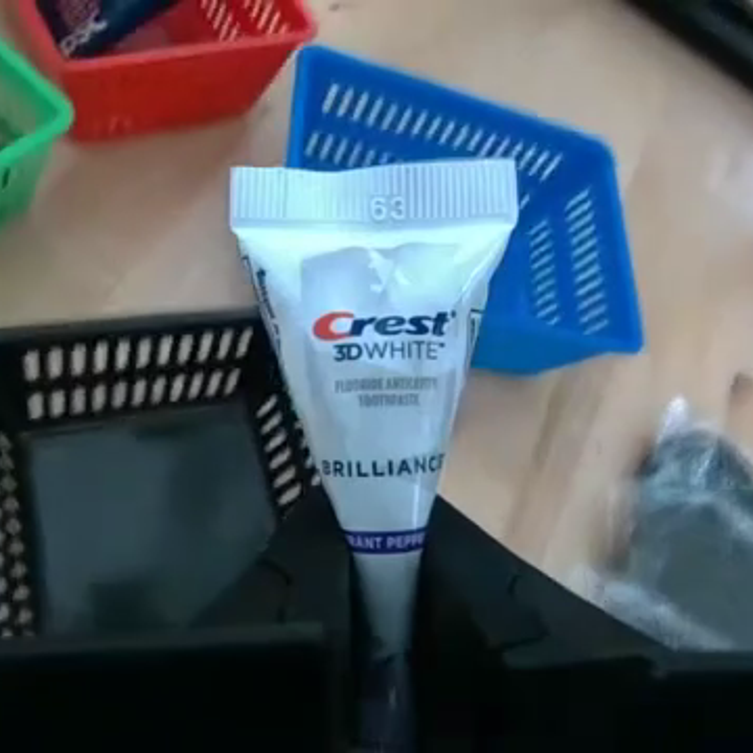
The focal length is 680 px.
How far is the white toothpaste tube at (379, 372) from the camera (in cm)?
8.2
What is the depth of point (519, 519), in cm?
29.8
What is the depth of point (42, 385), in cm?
22.9
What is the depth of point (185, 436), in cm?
26.5
